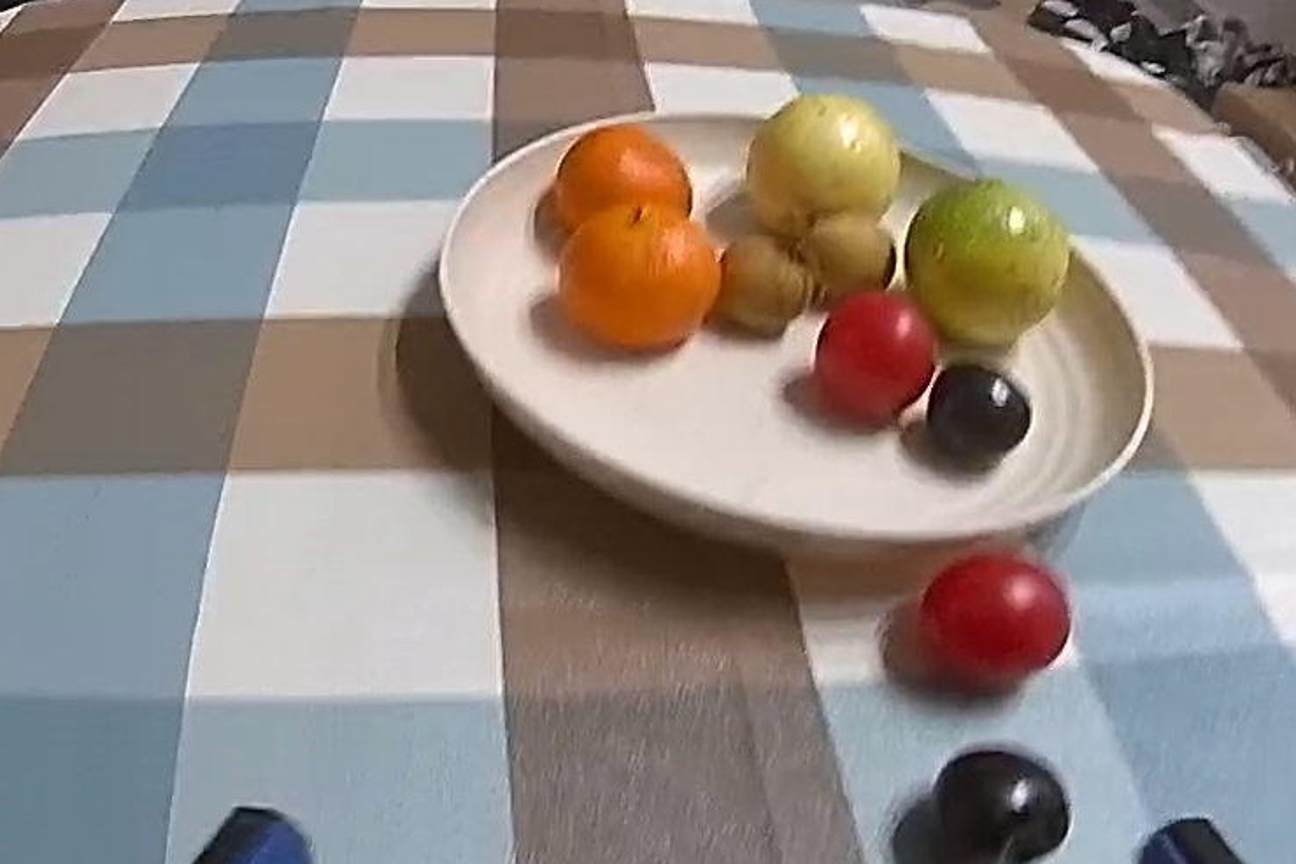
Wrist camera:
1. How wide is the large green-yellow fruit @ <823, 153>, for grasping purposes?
About 5.4 cm
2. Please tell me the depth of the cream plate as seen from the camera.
About 30.5 cm
